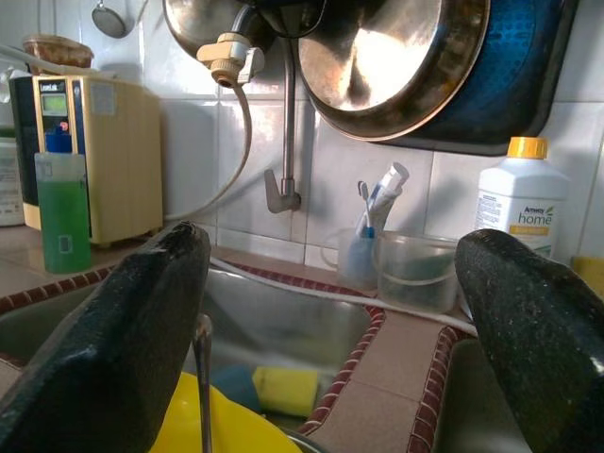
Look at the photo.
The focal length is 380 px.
Input: What's the range from the camera to the yellow sponge at pixel <282, 388>?
(1) 899 millimetres
(2) 541 millimetres
Output: 2
Input: Relative to the camera, is the spot at pixel <269, 276> farther off than the spot at pixel <84, 27>?
(1) Yes
(2) No
Output: 2
Input: please estimate depth for the spot at pixel <10, 286>
(1) 834 millimetres
(2) 507 millimetres
Output: 2
Input: How far is the spot at pixel <550, 264> from where the picture was taken?
(1) 141 millimetres
(2) 75 millimetres
Output: 2
Input: Is the spot at pixel <382, 330> more distant from the camera than 200 millimetres?
(1) No
(2) Yes
Output: 2
Input: Okay, the spot at pixel <462, 276> versus the spot at pixel <386, 435>: which one's closer to the camera?
(1) the spot at pixel <386, 435>
(2) the spot at pixel <462, 276>
Output: 2
Input: Work out how far the spot at pixel <462, 276> is from the yellow sponge at pixel <282, 388>.
(1) 794 millimetres
(2) 316 millimetres
(3) 501 millimetres
(4) 1260 millimetres
Output: 3
